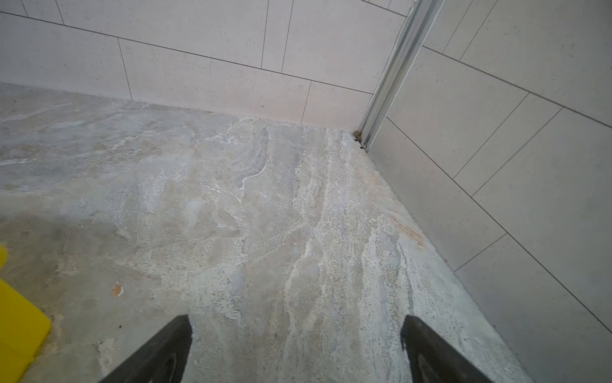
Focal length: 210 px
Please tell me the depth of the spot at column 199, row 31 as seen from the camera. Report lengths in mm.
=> 316 mm.
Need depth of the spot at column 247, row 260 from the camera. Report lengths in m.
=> 0.204 m.
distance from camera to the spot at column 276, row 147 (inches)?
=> 14.1 in.
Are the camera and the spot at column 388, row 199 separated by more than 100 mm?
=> Yes.
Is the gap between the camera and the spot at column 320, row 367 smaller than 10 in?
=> Yes.
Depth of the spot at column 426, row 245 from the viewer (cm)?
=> 27.9 cm.
